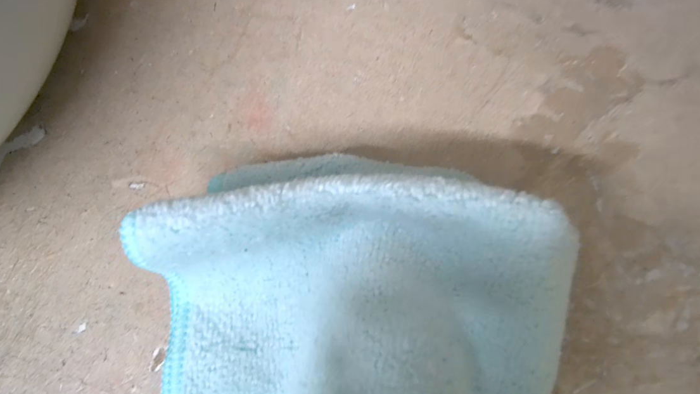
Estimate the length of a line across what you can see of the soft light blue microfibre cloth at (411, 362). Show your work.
Real size: about 13.6 cm
Opposite edges: (165, 362), (557, 362)
Size in pixels = 557 - 165 = 392 px
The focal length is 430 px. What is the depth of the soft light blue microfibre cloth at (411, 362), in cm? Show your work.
Distance = focal length * real size / size in pixels = 430 * 13.6 / 392 = 14.9 cm
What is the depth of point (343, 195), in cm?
13.1
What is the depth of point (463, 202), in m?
0.128
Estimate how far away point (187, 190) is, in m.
0.189
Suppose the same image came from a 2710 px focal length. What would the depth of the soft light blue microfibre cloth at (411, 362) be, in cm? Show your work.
Distance = focal length * real size / size in pixels = 2710 * 13.6 / 392 = 94.0 cm
